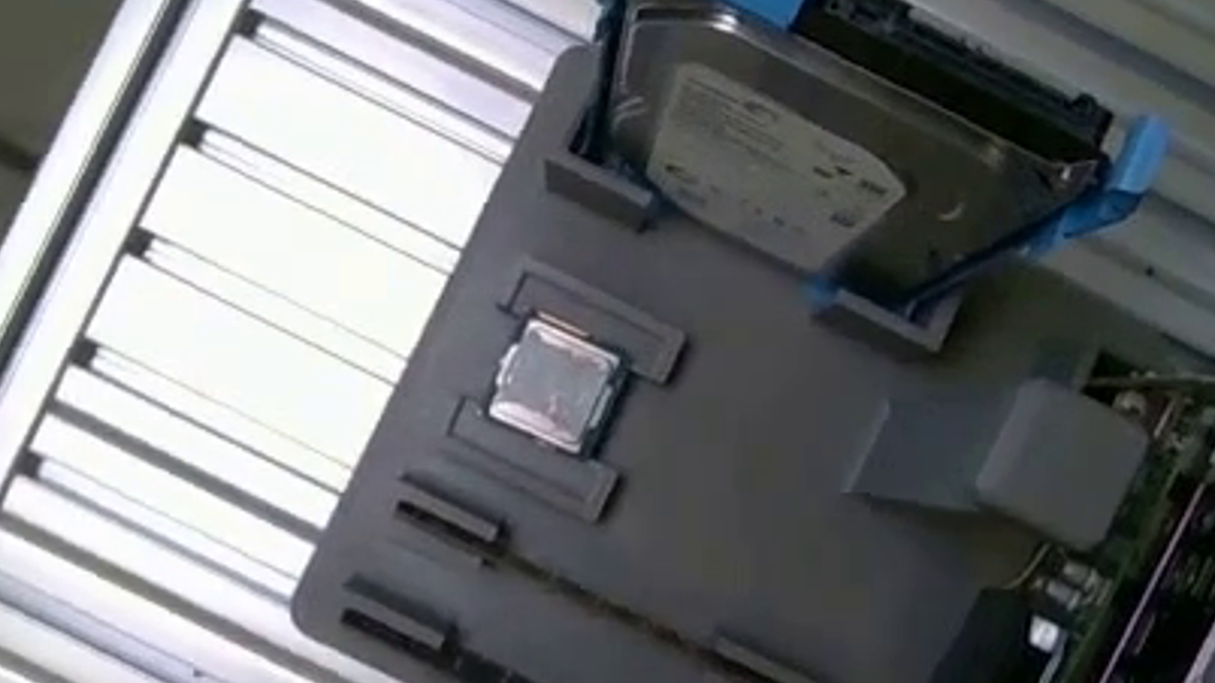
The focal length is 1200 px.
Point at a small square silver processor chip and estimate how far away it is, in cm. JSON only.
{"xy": [557, 382], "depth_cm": 36.4}
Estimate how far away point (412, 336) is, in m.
0.38
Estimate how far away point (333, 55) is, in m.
0.38
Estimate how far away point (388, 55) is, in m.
0.38
